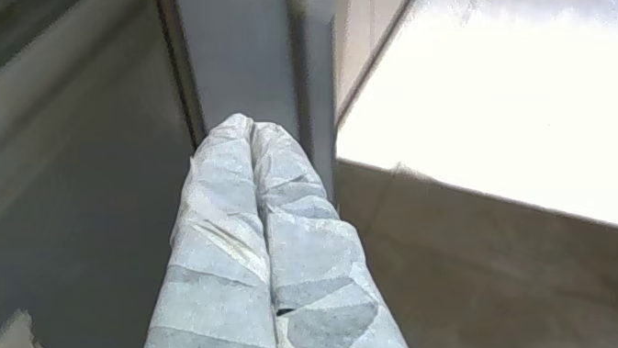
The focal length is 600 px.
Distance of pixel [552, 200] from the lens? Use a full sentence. In this image, the depth of pixel [552, 200] is roughly 1374 millimetres.
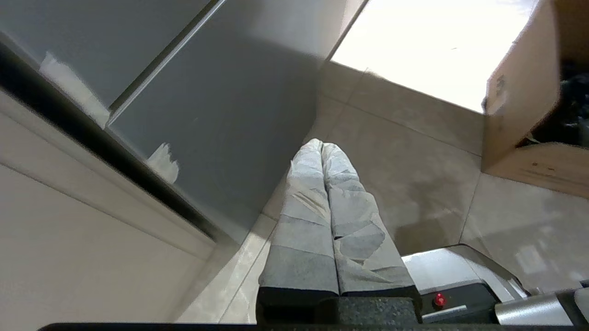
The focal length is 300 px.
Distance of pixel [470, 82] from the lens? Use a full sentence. In this image, the depth of pixel [470, 82] is roughly 1260 millimetres.
